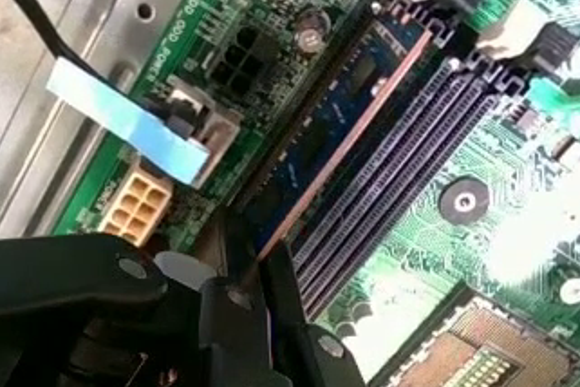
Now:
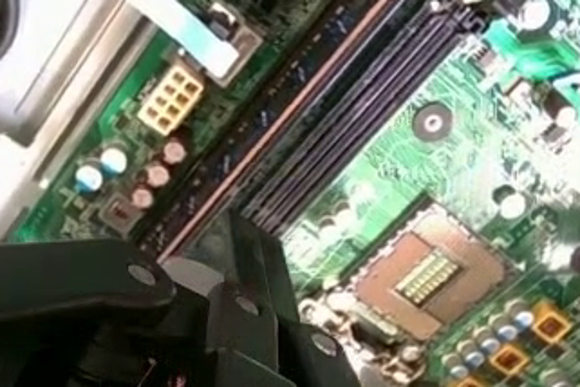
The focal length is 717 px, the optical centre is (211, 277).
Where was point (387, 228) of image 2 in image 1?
[419, 329]
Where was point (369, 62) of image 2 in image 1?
[378, 140]
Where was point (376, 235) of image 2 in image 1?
[407, 338]
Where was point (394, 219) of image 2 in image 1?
[427, 318]
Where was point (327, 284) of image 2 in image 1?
out of view
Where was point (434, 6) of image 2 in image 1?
[454, 65]
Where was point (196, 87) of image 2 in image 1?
[162, 194]
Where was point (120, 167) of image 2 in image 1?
hidden
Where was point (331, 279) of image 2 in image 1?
out of view
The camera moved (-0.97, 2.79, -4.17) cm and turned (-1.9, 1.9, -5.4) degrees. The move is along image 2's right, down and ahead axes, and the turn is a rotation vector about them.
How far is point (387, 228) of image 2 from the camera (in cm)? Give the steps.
Match in image 1: (419, 329)
Lens distortion: small
Without the rotation = (419, 329) rotated by (1.9, -1.9, 5.4) degrees = (388, 323)
Disparity in y = 323 − 228 = 95 px
Pixels from centre = 323 − 277 = 46 px
Depth = (focal length × move down − pixels from centre × move ahead) / disparity = (717 × 2.79 − 46 × (-4.17)) / 95 = (2000.43 − (-191.82)) / 95 = 2192.25 / 95 = 23.1 cm
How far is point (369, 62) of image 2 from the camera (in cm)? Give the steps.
Match in image 1: (378, 140)
Lens distortion: small
Without the rotation = (378, 140) rotated by (1.9, -1.9, 5.4) degrees = (367, 132)
Disparity in y = 132 − 62 = 70 px
Pixels from centre = 132 − 277 = -145 px
Depth = (focal length × move down − pixels from centre × move ahead) / disparity = (717 × 2.79 − (-145) × (-4.17)) / 70 = (2000.43 − 604.65) / 70 = 1395.78 / 70 = 19.9 cm
